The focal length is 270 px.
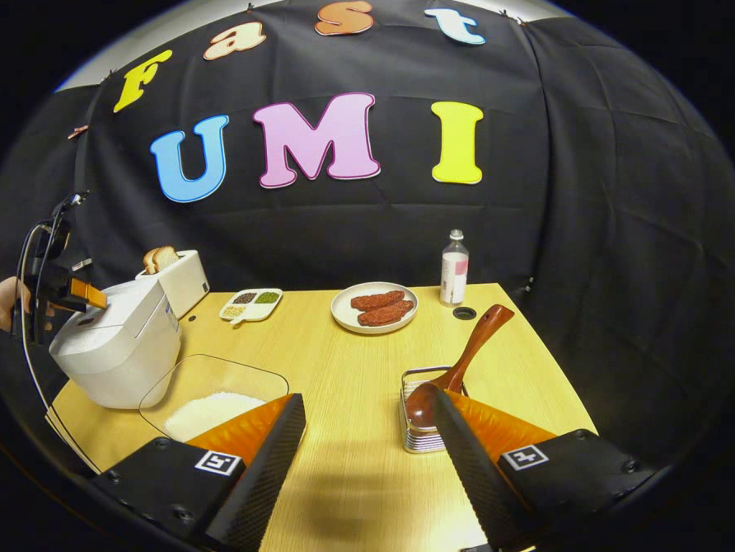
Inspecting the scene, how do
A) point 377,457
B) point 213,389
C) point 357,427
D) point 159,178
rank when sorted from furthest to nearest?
point 159,178
point 213,389
point 357,427
point 377,457

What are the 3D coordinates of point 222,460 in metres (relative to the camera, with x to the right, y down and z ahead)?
(-0.050, 0.072, 0.059)

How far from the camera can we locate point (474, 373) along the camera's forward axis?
0.410 metres

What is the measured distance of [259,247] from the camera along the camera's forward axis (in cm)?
79.5

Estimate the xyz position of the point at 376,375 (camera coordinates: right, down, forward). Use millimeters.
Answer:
(17, 196, 431)

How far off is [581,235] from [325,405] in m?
0.891

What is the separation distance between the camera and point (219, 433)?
0.084 m

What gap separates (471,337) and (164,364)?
1.710 ft

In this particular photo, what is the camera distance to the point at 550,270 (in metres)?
0.801

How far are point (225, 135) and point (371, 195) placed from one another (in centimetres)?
51.4

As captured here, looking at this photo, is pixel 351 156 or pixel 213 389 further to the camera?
pixel 351 156

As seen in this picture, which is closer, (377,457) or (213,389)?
(377,457)

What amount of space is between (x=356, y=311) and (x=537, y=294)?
727 millimetres

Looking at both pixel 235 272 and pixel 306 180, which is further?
pixel 235 272

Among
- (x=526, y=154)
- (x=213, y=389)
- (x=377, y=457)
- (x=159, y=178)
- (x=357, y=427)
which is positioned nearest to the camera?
(x=377, y=457)

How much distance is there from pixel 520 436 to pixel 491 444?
0.56 inches

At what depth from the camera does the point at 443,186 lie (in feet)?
2.439

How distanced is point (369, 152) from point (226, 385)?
74.9cm

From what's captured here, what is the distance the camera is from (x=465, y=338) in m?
0.509

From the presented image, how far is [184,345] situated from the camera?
512 mm

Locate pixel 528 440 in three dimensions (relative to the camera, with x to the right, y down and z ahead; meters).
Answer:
(0.066, 0.075, 0.073)

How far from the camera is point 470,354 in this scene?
0.278 meters

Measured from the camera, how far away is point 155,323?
0.371m
